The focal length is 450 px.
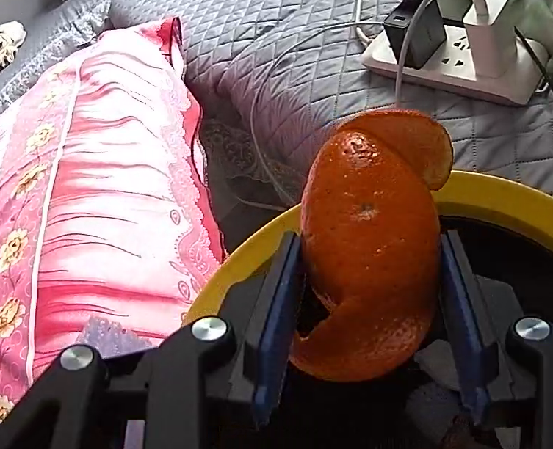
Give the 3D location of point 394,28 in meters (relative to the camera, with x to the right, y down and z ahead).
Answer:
(0.108, -0.183, 0.383)

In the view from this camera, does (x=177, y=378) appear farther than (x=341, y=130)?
No

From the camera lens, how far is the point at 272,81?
22.34 inches

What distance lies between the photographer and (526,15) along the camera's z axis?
0.353 m

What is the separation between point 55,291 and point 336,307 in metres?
0.292

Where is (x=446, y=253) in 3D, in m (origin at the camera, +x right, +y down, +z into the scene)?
(0.041, 0.008, 0.106)

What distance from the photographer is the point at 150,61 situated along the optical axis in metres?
0.611

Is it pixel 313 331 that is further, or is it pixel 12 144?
pixel 12 144

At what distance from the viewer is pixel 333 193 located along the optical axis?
0.116 m

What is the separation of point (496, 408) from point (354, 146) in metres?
0.078

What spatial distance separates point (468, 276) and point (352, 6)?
589 mm

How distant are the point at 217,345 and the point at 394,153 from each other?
7.1 centimetres

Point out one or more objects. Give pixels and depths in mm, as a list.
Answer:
- curled orange peel [373, 239]: 108 mm
- power strip [446, 70]: 393 mm
- pink floral pillow [94, 180]: 419 mm

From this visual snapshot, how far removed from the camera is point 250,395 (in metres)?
0.075

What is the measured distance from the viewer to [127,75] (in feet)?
1.814

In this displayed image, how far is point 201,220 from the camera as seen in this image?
47.0cm

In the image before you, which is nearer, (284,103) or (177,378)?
(177,378)

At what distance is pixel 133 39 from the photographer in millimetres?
635
